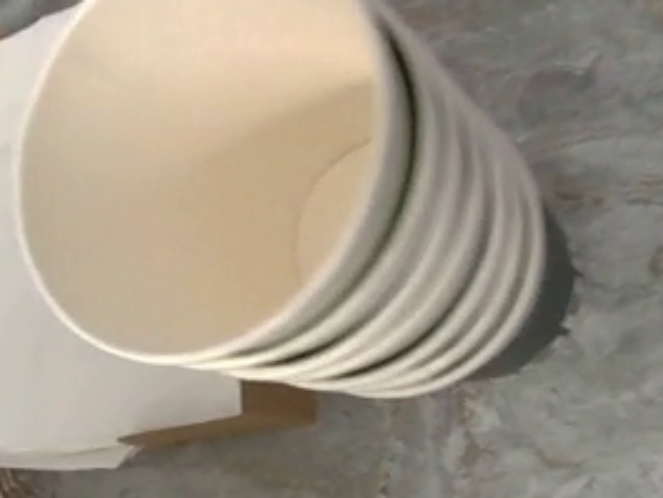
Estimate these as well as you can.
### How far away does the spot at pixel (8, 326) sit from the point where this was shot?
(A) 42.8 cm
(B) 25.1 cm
(A) 42.8 cm

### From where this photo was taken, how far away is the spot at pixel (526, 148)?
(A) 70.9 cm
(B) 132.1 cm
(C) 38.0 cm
(C) 38.0 cm

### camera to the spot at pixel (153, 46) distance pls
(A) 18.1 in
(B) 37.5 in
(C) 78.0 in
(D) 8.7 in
(D) 8.7 in

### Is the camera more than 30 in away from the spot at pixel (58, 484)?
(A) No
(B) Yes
(A) No

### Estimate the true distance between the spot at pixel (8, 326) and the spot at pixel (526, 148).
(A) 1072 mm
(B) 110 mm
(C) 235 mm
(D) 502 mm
(C) 235 mm

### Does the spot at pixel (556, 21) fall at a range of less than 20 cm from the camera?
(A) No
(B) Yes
(A) No

